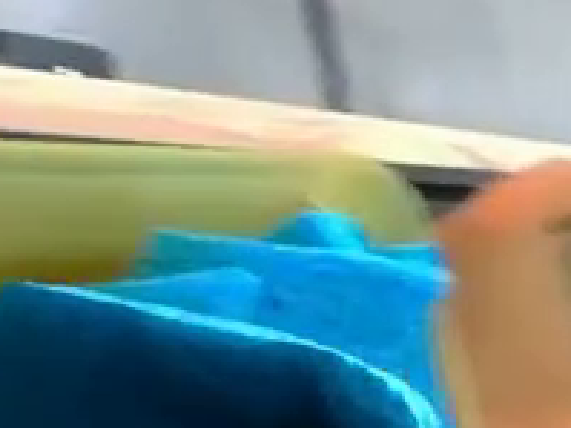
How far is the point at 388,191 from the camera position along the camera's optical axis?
0.701 ft

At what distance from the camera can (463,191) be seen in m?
0.316

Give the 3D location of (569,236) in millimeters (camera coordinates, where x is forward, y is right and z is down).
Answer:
(281, 85, 7)

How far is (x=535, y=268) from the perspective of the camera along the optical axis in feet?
0.866

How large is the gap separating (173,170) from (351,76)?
5.201 ft

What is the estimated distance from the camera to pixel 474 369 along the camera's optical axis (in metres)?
0.282

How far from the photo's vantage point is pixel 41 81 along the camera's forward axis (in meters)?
0.235

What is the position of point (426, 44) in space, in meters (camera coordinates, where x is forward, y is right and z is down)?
(1.949, 0.286, -0.340)

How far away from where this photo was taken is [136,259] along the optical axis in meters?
0.212

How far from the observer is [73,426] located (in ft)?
0.382

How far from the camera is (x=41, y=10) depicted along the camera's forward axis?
1.317 metres

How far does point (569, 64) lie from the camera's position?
7.739ft

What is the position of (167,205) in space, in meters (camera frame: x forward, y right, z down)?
(0.185, -0.023, -0.001)
